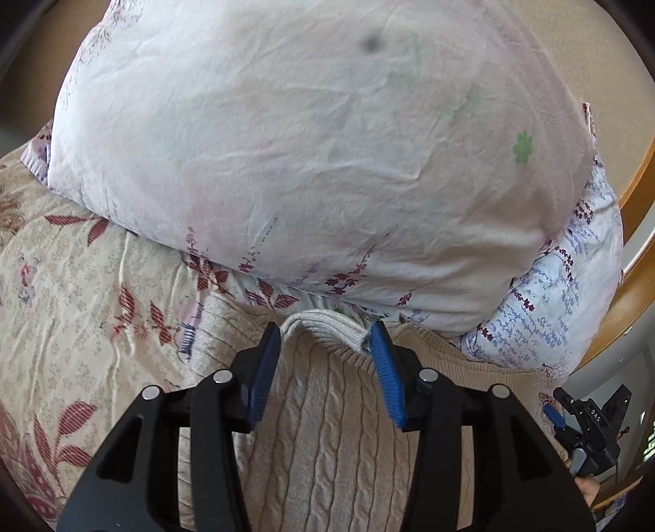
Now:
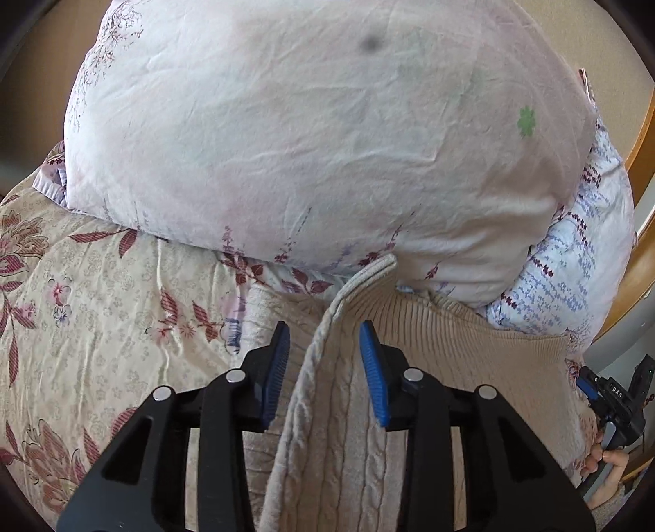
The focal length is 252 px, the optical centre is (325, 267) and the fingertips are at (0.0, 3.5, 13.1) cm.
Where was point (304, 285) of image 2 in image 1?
[268, 298]
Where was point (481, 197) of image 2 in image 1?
[465, 224]
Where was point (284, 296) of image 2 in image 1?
[243, 308]
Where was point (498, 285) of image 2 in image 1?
[475, 316]
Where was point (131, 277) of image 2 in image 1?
[95, 267]
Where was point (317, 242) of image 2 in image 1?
[281, 255]
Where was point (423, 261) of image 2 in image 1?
[396, 287]
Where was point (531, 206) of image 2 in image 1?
[519, 238]
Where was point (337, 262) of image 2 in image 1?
[303, 278]
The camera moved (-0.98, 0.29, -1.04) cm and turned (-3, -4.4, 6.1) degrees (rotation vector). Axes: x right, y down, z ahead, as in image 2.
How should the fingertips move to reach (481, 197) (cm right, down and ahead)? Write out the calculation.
In image 1: (465, 224)
Lens distortion: too large to triangulate
Depth ≈ 13.7 cm
Right of the camera ≈ 10.1 cm
Down from the camera ≈ -4.5 cm
Offset = (right, down, depth) - fingertips = (10.1, -4.5, 13.7) - (0.0, 3.5, 13.1) = (10.1, -8.0, 0.6) cm
Between the fingers? no
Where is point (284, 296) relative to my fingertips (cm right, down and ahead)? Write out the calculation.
In image 1: (243, 308)
Lens distortion: too large to triangulate
Depth ≈ 16.5 cm
Right of the camera = (x - centre x) × depth / focal length = (284 - 325) × 16.5 / 252 = -2.7 cm
Down from the camera = (y - centre y) × depth / focal length = (296 - 267) × 16.5 / 252 = 1.9 cm
Offset = (right, down, depth) - fingertips = (-2.7, 1.9, 16.5) - (0.0, 3.5, 13.1) = (-2.7, -1.6, 3.4) cm
Between the fingers? no
